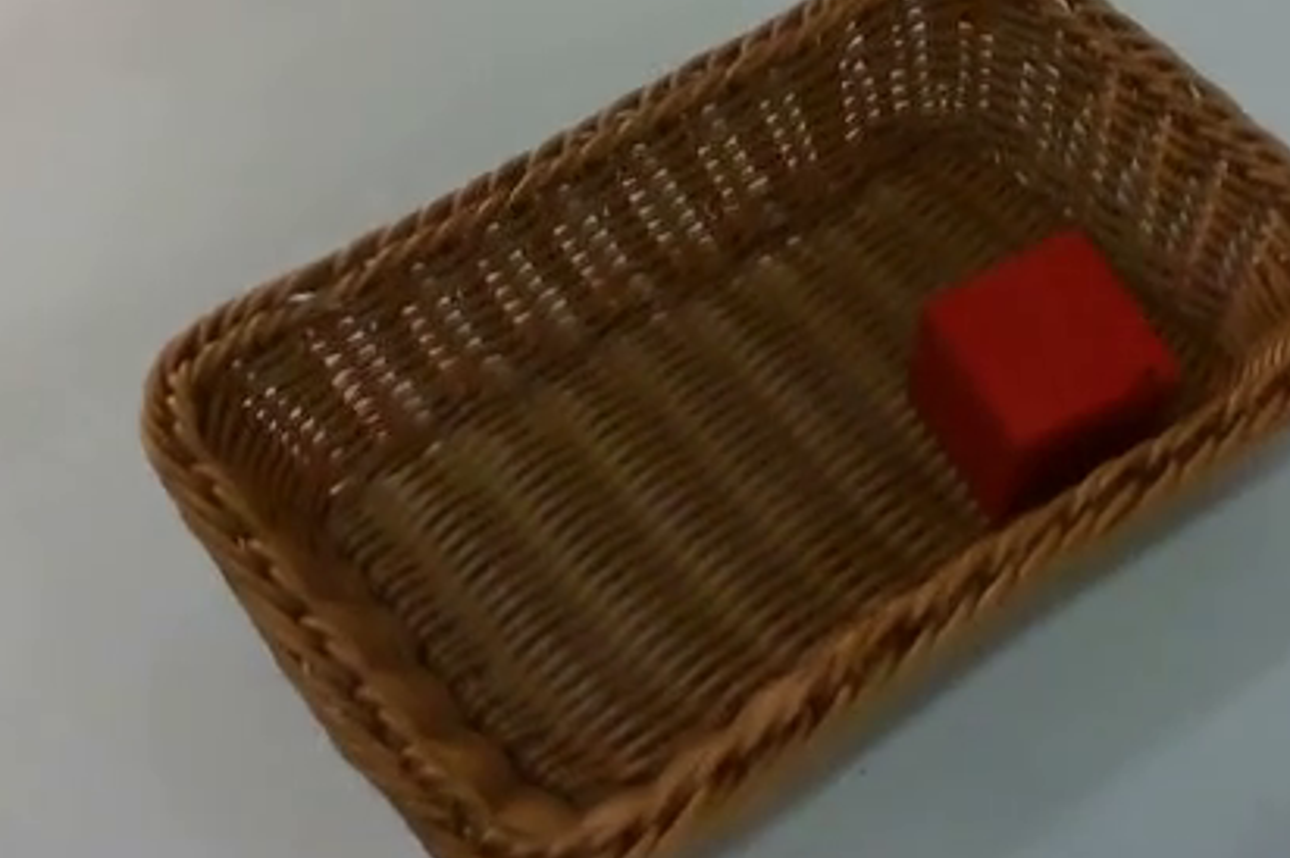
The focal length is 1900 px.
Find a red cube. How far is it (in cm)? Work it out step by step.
Pixel: (1037, 361)
Edge pixels: (936, 434), (1134, 302)
Apparent size = sqrt((1134 - 936)**2 + (434 - 302)**2) = 238 px
True size ~ 6.4 cm
Depth = focal length * true size / apparent size = 1900 * 6.4 / 238 = 51.1 cm
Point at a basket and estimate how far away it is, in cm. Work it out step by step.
Pixel: (565, 483)
Edge pixels: (299, 681), (1201, 80)
Apparent size = sqrt((1201 - 299)**2 + (681 - 80)**2) = 1084 px
True size ~ 29.3 cm
Depth = focal length * true size / apparent size = 1900 * 29.3 / 1084 = 51.4 cm
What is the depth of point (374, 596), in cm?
50.2
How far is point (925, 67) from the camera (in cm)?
58.0
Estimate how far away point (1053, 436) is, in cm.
47.5
